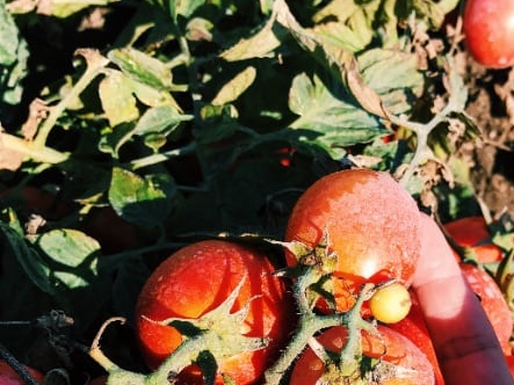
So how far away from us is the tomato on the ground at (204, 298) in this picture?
The camera is 41.4 centimetres from the tomato on the ground at (204, 298).

